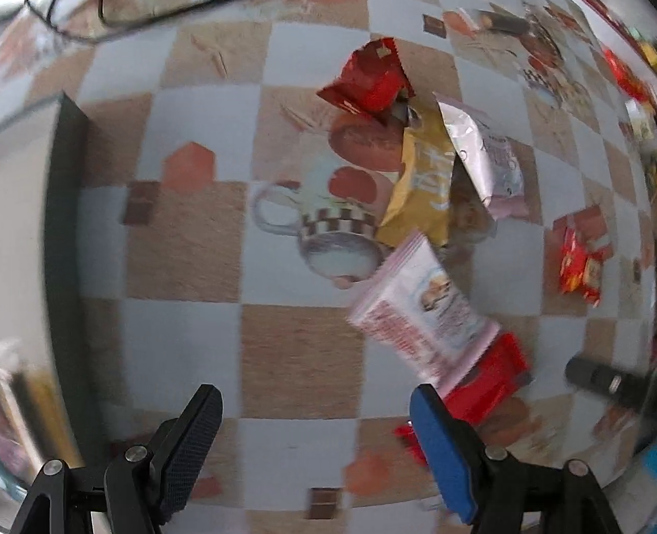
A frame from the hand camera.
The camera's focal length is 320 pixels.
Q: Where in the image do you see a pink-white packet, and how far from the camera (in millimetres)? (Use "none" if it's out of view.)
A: (419, 312), 175 mm
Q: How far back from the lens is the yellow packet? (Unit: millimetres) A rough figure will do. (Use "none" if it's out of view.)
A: 180 mm
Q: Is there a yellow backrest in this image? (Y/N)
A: N
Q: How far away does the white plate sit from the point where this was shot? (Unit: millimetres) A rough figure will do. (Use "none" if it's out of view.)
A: none
